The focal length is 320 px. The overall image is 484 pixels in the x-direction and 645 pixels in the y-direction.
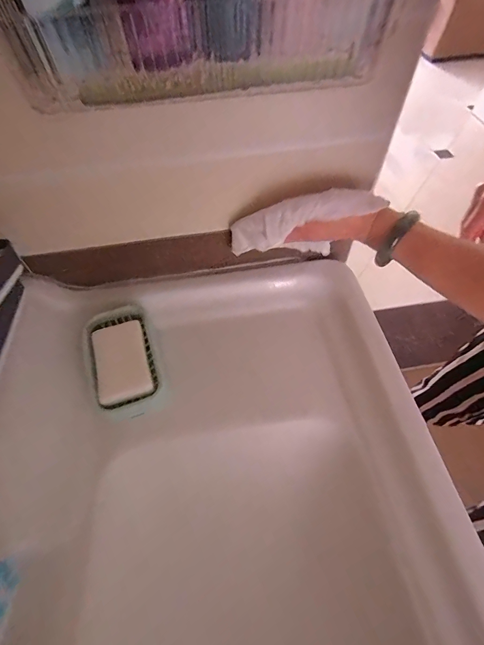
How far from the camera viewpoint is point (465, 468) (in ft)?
2.39

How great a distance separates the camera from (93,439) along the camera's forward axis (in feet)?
1.30

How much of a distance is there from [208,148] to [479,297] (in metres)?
0.32

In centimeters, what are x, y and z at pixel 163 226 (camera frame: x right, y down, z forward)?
(-9.9, -12.0, 40.4)

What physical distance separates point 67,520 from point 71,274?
11.83 inches

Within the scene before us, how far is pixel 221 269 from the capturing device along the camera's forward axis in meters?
0.48

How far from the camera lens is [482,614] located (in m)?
0.29

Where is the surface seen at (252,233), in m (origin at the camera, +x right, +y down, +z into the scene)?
(0.013, -0.109, 0.397)

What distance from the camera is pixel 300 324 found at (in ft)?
1.53

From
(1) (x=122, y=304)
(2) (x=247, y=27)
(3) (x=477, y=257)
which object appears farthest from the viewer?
(1) (x=122, y=304)

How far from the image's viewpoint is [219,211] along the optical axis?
40.4 centimetres

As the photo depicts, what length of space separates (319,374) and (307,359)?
0.089 feet

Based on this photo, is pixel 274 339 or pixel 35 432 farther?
pixel 274 339

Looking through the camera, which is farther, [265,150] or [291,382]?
[291,382]

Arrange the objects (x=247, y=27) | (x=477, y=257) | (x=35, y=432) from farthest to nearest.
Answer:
(x=35, y=432) > (x=477, y=257) > (x=247, y=27)

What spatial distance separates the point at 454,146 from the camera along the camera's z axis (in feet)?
7.39

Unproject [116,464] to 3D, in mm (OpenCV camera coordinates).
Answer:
(-150, 170, 385)

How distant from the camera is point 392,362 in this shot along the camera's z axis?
1.425 feet

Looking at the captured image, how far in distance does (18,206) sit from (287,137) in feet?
0.98

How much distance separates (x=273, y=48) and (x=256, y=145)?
4.83 inches

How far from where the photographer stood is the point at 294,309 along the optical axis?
46.7 cm

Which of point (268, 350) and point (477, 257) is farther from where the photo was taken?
point (268, 350)

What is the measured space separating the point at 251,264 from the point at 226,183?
0.435ft
